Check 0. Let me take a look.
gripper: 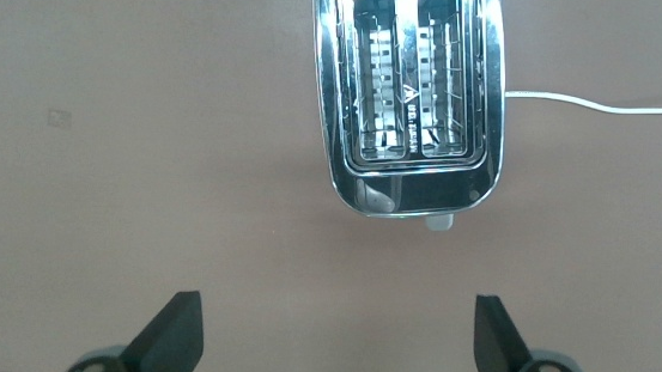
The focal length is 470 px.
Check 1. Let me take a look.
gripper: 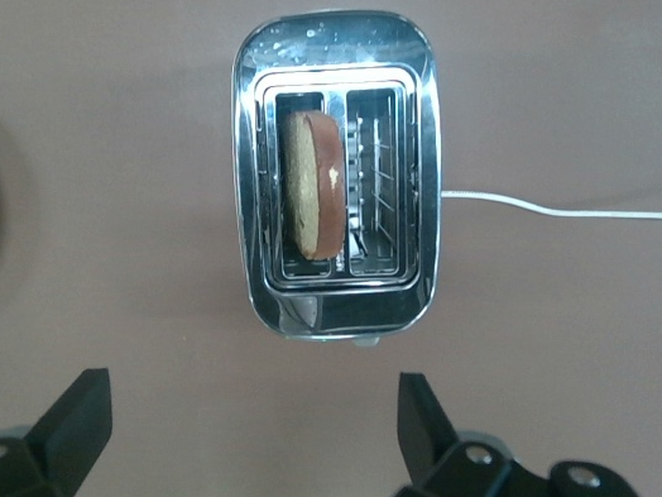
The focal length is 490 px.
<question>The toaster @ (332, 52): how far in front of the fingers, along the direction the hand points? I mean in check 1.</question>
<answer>21 centimetres ahead.</answer>
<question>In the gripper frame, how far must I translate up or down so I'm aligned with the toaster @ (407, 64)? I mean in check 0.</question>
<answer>It's 9 centimetres up.</answer>
